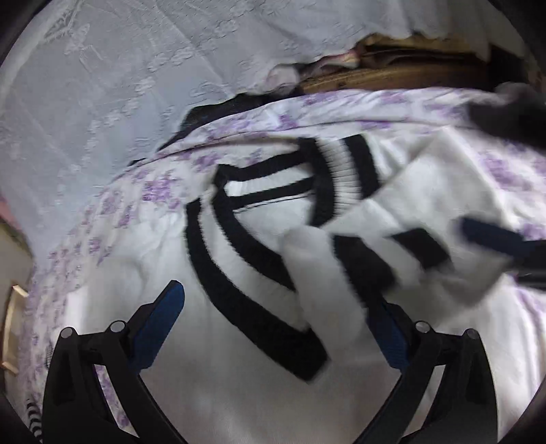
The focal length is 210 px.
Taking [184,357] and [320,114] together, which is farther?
[320,114]

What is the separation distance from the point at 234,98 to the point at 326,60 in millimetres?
224

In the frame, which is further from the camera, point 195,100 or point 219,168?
point 195,100

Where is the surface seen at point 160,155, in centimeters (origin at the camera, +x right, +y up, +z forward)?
(-22.0, 13.6, 36.2)

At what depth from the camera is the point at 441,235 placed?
0.121 metres

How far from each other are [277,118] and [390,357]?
0.292 m

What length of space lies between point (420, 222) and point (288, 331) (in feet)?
0.423

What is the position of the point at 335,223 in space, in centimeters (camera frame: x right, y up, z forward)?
(5.3, 0.1, 16.6)

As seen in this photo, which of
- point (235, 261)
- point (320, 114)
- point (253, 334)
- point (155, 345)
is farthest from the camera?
point (320, 114)

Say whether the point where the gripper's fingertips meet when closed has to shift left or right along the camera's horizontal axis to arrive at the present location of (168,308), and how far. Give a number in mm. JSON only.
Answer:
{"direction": "left", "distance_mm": 48}

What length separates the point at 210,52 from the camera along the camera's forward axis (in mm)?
319

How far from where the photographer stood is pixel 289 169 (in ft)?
0.752

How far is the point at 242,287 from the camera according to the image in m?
0.165

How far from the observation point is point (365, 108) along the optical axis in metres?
0.215

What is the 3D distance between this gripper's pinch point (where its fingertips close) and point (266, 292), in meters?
0.032

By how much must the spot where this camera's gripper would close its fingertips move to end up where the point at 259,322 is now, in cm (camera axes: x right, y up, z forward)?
(-0.8, -3.7, 1.1)

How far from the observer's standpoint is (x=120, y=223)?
0.276m

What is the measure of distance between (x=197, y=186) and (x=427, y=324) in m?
0.284

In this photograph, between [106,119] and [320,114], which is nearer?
[320,114]

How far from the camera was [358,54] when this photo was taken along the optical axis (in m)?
0.343

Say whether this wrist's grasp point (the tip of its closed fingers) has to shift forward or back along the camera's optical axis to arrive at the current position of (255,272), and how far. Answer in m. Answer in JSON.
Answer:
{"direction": "forward", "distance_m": 0.041}

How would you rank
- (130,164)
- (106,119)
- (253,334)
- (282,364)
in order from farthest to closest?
(130,164), (106,119), (253,334), (282,364)

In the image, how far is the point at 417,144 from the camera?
17.6 centimetres

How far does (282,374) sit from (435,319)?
0.350ft

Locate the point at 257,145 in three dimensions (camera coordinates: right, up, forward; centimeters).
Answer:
(-1.8, 10.5, 26.8)

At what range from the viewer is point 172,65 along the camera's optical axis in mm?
322

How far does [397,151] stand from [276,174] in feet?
0.442
